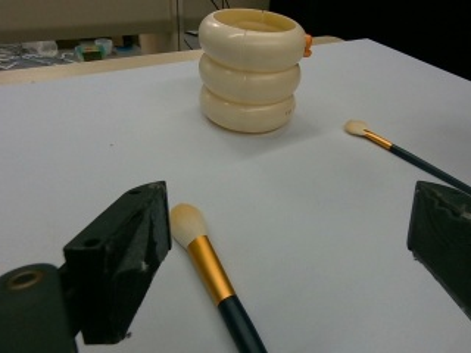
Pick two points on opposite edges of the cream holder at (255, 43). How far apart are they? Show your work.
Actual span ≈ 9.6 cm
Edge pixels: (199, 70), (299, 70)
Span in the image = 299 - 199 = 100 px
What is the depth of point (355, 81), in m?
0.478
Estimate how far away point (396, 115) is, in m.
0.403
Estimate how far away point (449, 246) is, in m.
0.081
